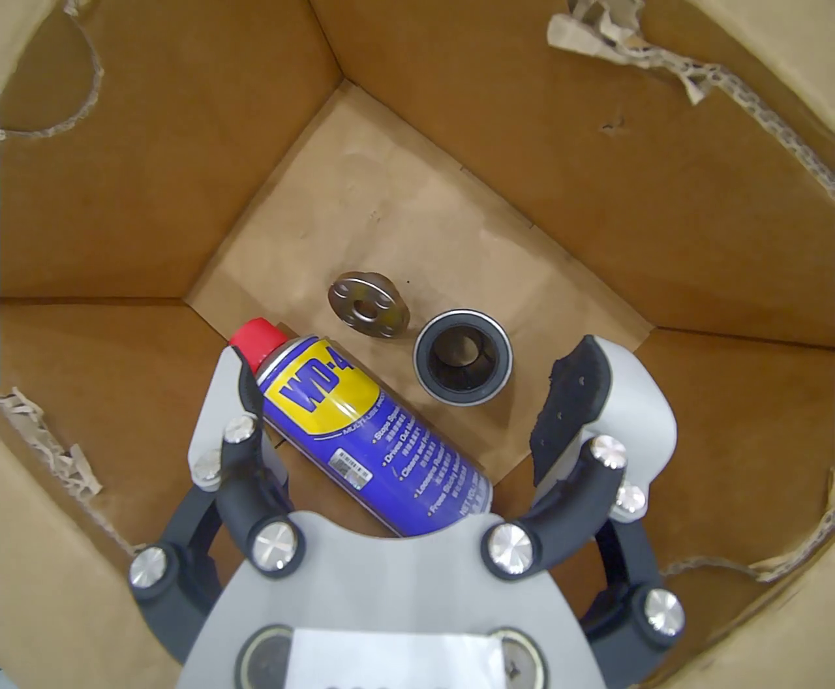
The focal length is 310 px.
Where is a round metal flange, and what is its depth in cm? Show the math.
Position in the image: (370, 304)
Edge pixels: (337, 278), (406, 330)
Span in pixels = sqrt((406 - 337)^2 + (330 - 278)^2) = 86 px
True span: about 5.7 cm
Distance from the camera = focal length * true span / span in pixels = 310 * 5.7 / 86 = 20.5 cm
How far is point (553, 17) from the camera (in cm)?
8.0
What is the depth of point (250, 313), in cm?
24.8
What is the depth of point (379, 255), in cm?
23.1
